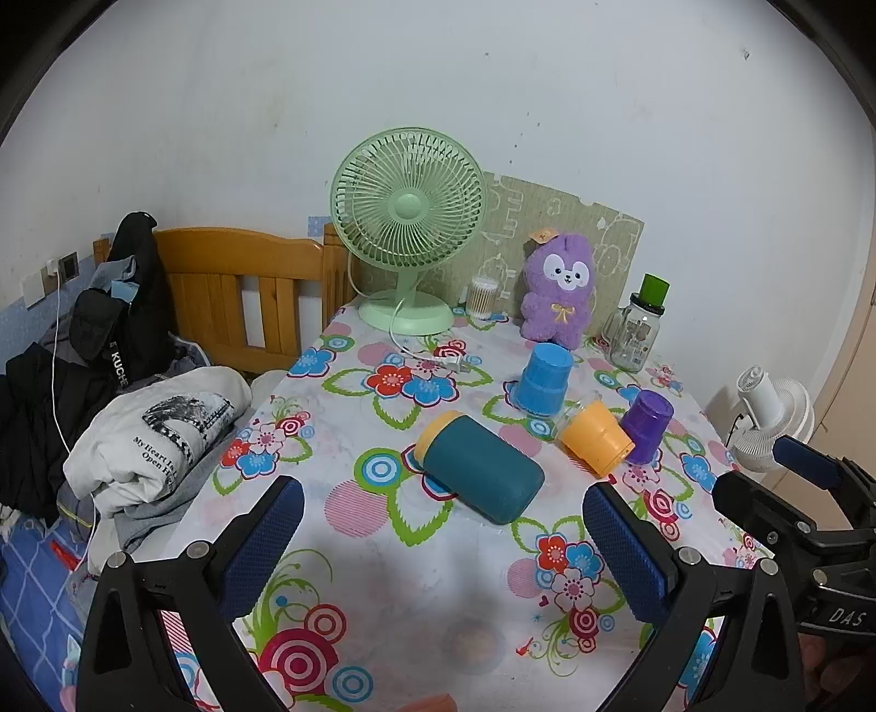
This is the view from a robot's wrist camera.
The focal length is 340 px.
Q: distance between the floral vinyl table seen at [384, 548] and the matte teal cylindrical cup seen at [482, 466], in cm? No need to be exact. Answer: 11 cm
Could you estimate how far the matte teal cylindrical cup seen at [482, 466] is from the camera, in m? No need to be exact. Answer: 0.27 m
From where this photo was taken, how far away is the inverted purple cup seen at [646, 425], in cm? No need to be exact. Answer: 34 cm
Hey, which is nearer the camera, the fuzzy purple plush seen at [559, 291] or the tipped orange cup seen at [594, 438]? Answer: The tipped orange cup
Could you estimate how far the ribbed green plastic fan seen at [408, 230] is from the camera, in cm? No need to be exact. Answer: 42 cm
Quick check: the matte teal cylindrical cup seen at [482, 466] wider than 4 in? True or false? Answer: False
